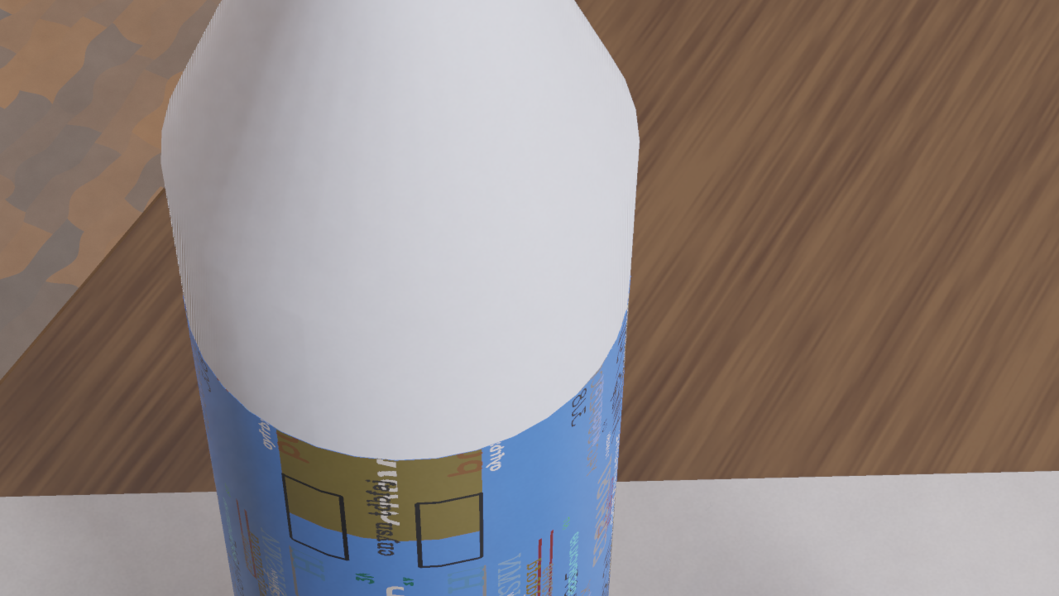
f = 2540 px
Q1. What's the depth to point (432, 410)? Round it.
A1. 16 inches.

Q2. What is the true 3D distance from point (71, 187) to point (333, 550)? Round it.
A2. 56 inches.

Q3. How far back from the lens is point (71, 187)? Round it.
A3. 72 inches.

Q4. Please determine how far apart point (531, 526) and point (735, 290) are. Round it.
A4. 7 inches.

